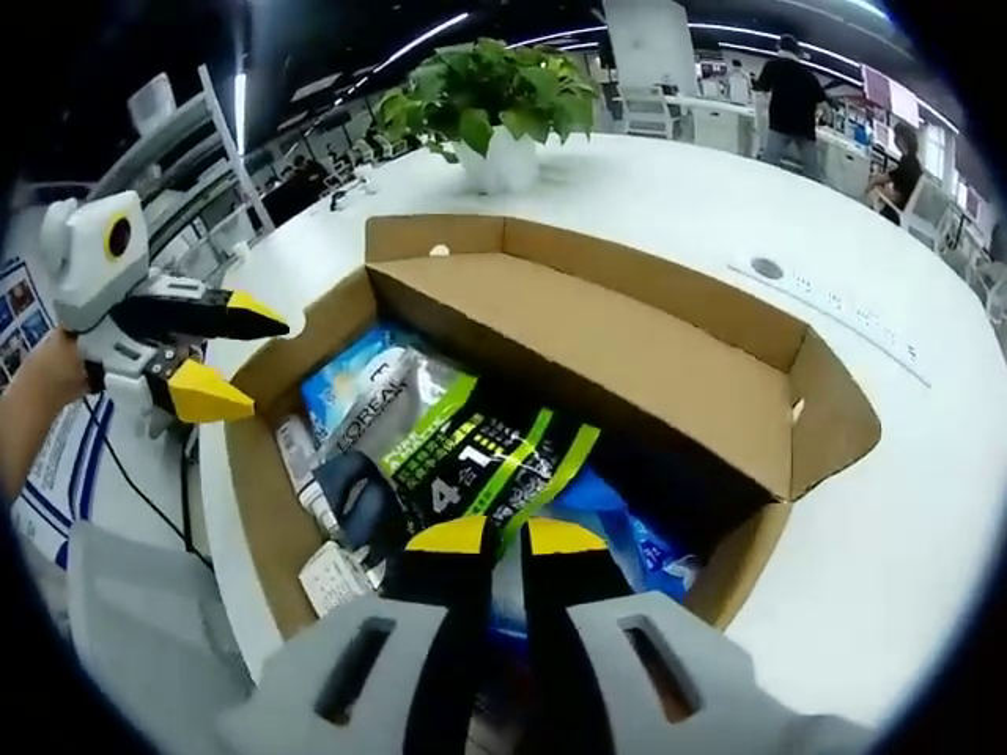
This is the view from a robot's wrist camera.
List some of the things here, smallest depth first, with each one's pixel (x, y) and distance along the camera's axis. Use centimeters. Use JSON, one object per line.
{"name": "blue plastic packet", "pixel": [647, 560], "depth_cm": 11.2}
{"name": "black plastic item", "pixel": [367, 508], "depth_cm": 14.6}
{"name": "brown cardboard box", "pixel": [639, 345], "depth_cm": 15.8}
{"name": "silver green plastic packet", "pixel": [386, 414], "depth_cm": 19.8}
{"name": "green potted plant", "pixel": [483, 106], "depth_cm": 37.3}
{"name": "white chair", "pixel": [645, 112], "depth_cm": 210.8}
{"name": "white chair", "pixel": [389, 150], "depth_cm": 409.6}
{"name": "white chair", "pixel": [361, 151], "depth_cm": 461.6}

